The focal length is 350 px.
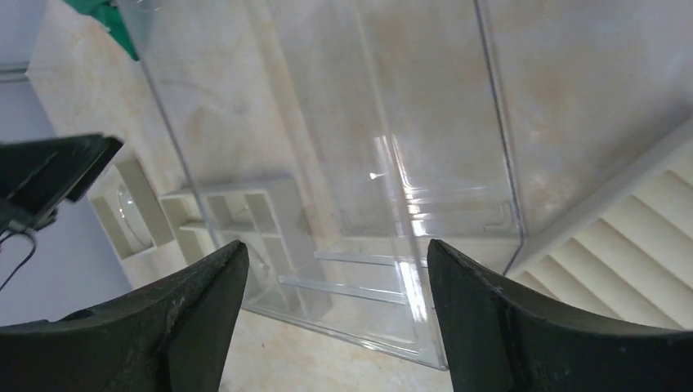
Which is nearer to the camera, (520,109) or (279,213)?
(520,109)

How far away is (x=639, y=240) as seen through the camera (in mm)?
148

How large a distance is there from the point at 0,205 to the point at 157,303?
0.272m

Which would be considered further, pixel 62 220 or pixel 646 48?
pixel 62 220

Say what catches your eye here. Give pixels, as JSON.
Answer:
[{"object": "tall clear plastic box", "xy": [368, 122]}]

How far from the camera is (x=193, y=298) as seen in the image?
0.094 m

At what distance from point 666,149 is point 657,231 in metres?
0.034

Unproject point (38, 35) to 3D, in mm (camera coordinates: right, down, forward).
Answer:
(-511, -271, 580)

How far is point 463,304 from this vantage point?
0.106 meters

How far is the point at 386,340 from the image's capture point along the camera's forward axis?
0.304 m

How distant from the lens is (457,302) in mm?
112

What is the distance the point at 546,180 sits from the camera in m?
0.178

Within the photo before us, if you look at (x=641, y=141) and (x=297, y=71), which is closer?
(x=641, y=141)

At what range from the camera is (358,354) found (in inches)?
13.30

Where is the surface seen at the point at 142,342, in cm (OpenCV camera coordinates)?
(-4.1, 2.9, 7.1)

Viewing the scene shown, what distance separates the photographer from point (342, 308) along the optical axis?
0.326 meters

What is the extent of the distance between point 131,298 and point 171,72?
342 millimetres

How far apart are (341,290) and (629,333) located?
278mm
